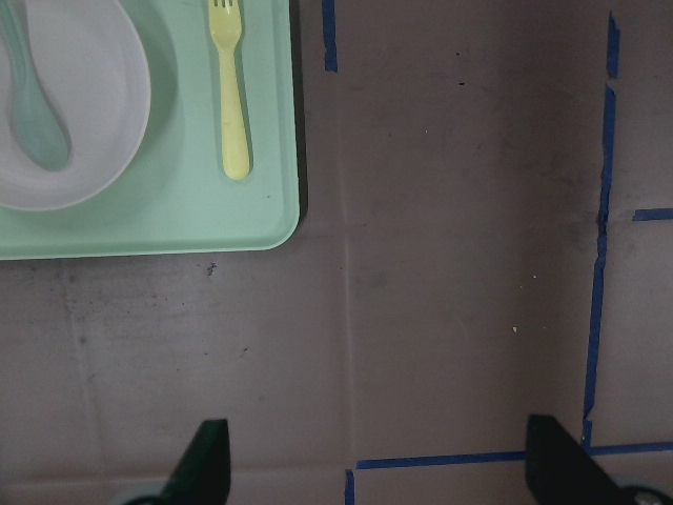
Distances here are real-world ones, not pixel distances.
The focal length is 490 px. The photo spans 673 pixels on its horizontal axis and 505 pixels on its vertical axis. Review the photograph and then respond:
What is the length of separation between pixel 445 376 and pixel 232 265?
0.746ft

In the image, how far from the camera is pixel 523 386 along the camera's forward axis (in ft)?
1.560

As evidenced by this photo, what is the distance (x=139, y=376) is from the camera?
46.1 centimetres

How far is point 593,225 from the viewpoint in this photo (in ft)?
1.446

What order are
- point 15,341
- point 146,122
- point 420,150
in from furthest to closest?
point 15,341, point 420,150, point 146,122

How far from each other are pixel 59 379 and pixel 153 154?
0.233 metres

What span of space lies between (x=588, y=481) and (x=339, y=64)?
36.4 centimetres

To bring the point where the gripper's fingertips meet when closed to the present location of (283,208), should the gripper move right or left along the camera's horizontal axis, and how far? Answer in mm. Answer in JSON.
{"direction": "left", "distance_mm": 60}

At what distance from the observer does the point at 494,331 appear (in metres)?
0.462

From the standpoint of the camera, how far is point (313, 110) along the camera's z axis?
1.351 feet

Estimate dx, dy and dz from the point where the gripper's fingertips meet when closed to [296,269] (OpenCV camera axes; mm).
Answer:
(-50, -44, 282)

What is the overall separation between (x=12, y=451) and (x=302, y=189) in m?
0.384

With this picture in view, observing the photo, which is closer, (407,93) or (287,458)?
(407,93)

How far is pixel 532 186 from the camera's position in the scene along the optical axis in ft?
1.415

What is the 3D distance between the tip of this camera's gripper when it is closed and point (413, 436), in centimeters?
35.2

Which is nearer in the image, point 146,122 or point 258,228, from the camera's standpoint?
point 146,122

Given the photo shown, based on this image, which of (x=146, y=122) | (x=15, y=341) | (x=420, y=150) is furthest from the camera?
(x=15, y=341)

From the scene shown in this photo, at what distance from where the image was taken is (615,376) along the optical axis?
1.561ft

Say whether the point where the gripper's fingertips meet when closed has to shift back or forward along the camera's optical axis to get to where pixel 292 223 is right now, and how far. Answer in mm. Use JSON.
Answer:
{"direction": "forward", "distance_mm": 268}

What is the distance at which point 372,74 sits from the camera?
0.406m

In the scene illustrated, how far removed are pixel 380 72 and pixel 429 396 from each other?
303 millimetres

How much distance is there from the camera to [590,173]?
1.410 ft

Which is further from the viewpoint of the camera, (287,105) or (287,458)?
(287,458)

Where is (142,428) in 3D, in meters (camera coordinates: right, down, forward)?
(-0.190, 0.170, 0.473)

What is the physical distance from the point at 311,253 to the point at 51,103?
250 mm

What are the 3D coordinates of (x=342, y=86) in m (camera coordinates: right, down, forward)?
(0.004, -0.140, 0.408)

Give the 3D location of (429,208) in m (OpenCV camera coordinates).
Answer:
(0.081, -0.040, 0.433)
